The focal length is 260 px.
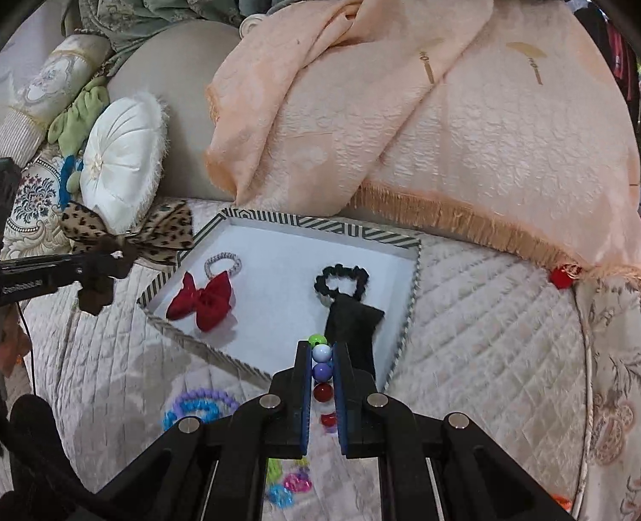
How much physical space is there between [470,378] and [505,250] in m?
0.241

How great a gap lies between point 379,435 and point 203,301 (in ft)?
0.952

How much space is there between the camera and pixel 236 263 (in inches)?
14.60

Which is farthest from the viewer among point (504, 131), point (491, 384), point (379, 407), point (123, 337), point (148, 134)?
point (148, 134)

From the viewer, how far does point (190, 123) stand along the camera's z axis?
496 millimetres

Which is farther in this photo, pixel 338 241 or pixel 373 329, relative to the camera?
pixel 338 241

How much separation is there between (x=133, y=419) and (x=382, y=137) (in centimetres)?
46.8

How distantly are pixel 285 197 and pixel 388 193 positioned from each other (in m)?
0.179

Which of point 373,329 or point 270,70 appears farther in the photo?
point 270,70

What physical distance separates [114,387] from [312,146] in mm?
447

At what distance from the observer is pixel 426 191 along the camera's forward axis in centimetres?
34.0

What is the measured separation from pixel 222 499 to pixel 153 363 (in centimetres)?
30.4

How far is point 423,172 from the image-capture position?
1.068 feet

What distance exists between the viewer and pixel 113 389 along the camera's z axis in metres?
0.228

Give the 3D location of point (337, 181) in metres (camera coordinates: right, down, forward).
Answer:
(0.026, -0.119, 0.380)

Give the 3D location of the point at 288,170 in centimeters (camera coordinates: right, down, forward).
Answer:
(-5.5, -15.6, 43.1)

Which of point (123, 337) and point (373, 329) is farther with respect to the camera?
point (123, 337)

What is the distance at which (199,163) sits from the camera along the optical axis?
55.7 cm

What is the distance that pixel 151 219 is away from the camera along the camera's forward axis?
0.191 metres

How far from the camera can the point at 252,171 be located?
1.465 feet

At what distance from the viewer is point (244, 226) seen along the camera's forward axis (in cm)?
44.4

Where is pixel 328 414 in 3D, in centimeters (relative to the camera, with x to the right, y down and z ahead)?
(0.8, 14.2, 21.4)

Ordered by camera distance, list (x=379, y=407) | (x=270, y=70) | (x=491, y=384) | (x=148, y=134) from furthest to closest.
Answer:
1. (x=148, y=134)
2. (x=270, y=70)
3. (x=491, y=384)
4. (x=379, y=407)
